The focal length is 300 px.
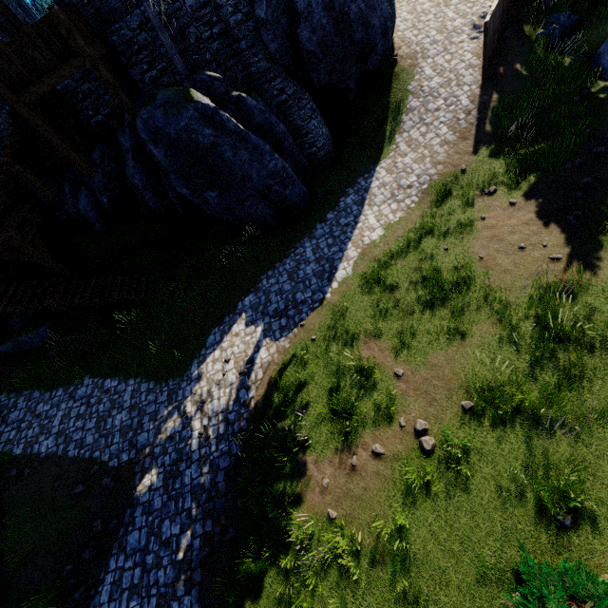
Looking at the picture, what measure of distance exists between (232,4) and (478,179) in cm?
1145

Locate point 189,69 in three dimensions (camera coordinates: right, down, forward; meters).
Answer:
(-4.86, -9.95, 12.91)

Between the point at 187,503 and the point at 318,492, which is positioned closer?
the point at 318,492

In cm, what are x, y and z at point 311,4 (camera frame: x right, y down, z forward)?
(26, -1087, 1102)

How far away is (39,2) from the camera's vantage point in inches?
731

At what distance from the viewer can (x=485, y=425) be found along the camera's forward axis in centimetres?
673

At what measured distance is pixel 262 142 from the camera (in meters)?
11.6

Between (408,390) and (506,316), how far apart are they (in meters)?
3.14

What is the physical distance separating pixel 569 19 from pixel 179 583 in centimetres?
2463

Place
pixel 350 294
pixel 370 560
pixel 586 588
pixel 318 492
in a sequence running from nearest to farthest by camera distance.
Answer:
pixel 586 588 → pixel 370 560 → pixel 318 492 → pixel 350 294

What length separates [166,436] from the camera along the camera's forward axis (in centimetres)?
991

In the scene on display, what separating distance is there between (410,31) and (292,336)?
646 inches

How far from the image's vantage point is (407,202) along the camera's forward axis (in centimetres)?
1166

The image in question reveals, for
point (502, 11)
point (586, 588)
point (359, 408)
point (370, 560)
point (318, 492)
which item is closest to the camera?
point (586, 588)

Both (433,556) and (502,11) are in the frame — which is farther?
(502,11)

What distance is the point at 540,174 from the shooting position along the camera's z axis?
10.1m

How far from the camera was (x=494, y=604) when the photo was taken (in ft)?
17.1

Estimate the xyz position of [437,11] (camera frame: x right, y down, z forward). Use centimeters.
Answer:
(669, -1463, 1523)

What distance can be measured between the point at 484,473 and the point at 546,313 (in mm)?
4212

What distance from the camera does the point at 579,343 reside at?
6.89 meters

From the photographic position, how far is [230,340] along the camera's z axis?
11.3 metres

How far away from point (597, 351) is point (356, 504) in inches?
247

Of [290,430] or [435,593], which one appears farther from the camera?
[290,430]
